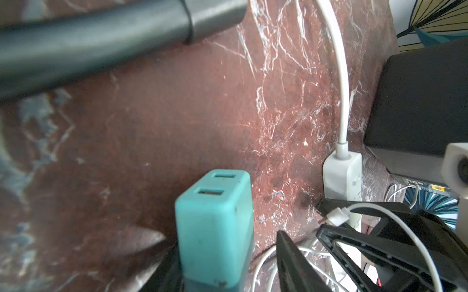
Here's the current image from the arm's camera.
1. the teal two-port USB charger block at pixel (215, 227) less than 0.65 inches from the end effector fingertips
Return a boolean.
False
